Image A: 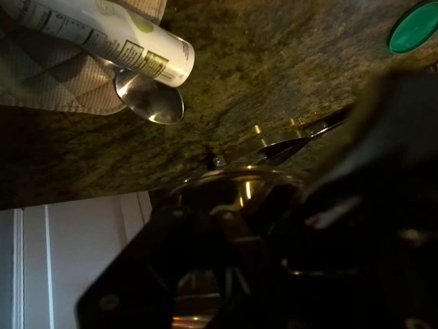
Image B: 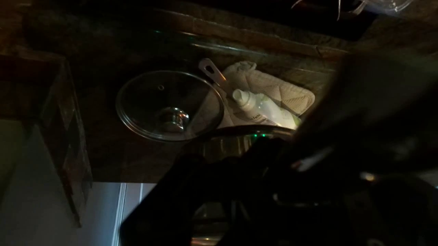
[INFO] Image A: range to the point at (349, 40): 19.2 inches
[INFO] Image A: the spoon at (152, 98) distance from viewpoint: 16.9 inches
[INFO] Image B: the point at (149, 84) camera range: 16.0 inches
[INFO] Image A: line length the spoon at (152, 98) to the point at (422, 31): 16.6 inches
